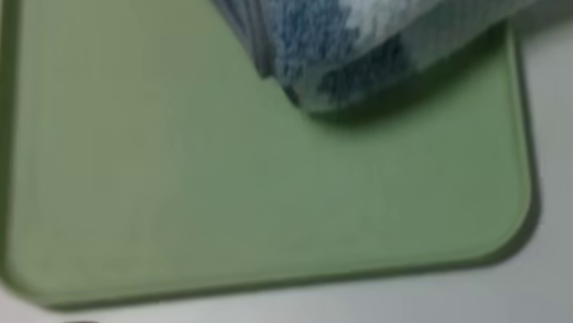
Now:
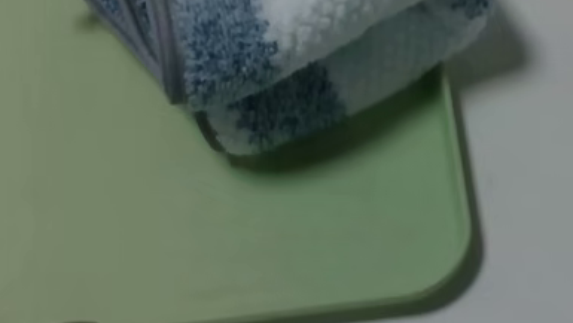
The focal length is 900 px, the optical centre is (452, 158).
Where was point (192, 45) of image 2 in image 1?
[282, 35]
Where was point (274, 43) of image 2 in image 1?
[356, 29]
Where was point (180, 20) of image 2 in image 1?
[270, 11]
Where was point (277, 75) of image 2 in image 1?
[357, 54]
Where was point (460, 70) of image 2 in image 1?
[523, 20]
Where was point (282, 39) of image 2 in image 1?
[363, 25]
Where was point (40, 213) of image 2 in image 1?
[141, 157]
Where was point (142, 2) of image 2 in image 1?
out of view
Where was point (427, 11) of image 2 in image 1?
out of view
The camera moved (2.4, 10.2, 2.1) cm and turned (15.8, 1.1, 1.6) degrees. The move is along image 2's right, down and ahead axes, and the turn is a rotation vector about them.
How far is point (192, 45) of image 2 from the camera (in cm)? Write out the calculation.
Same point in image 1: (282, 35)
Lens distortion: small
With the camera's turn undone = (282, 35) rotated by (-15.8, -1.1, -1.6) degrees = (264, 290)
Parallax in y = 290 - 45 = 245 px
Pixels from centre = 290 - 158 = 132 px
Depth = (focal length * move down - pixels from centre * move ahead) / parallax = (900 * 10.2 - 132 * 2.1) / 245 = (9180 - 277.2) / 245 = 8902.8 / 245 = 36.3 cm
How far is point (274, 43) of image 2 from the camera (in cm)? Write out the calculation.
Same point in image 1: (356, 29)
Lens distortion: small
With the camera's turn undone = (356, 29) rotated by (-15.8, -1.1, -1.6) degrees = (338, 282)
Parallax in y = 282 - 43 = 239 px
Pixels from centre = 282 - 158 = 124 px
Depth = (focal length * move down - pixels from centre * move ahead) / parallax = (900 * 10.2 - 124 * 2.1) / 239 = (9180 - 260.4) / 239 = 8919.6 / 239 = 37.3 cm
